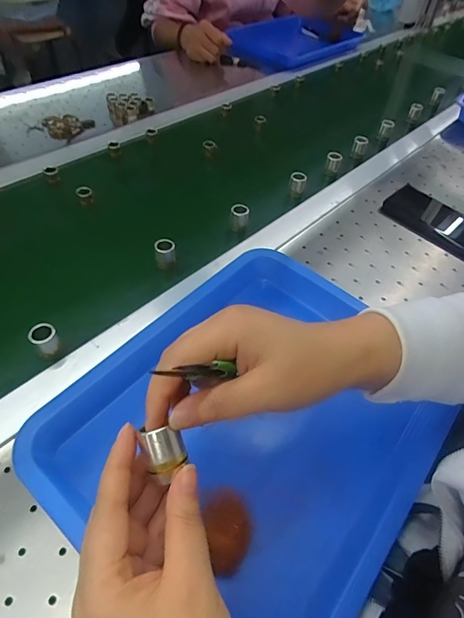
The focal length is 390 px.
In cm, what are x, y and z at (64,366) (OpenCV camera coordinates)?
(-15.8, 5.5, 37.1)

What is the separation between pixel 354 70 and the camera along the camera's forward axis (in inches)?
37.96

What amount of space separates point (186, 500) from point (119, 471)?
1.45 inches

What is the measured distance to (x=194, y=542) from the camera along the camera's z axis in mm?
186

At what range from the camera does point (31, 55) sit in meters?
1.75

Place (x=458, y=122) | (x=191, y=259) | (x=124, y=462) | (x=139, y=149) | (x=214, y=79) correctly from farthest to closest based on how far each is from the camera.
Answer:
(x=214, y=79) > (x=458, y=122) > (x=139, y=149) > (x=191, y=259) > (x=124, y=462)

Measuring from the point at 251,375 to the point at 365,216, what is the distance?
1.384 feet

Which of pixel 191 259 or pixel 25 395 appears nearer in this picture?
pixel 25 395

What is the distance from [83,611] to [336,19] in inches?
52.83

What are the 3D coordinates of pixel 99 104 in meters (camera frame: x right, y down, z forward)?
(-0.246, -0.380, 0.727)

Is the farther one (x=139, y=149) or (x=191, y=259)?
(x=139, y=149)

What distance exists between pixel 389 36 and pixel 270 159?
2.829 feet

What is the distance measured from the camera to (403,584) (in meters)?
0.31

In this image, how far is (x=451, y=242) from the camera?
534 mm

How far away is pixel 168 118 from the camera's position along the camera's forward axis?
2.305ft

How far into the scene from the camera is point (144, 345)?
1.159 feet

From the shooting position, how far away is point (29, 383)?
0.36 metres

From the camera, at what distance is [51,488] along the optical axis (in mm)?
275

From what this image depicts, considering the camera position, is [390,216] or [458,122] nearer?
[390,216]

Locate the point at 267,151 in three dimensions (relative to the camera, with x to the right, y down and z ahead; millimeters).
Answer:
(63, -282, 699)

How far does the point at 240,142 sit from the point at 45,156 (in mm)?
325

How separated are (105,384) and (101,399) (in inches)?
0.48

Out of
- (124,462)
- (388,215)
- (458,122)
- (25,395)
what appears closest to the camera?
(124,462)
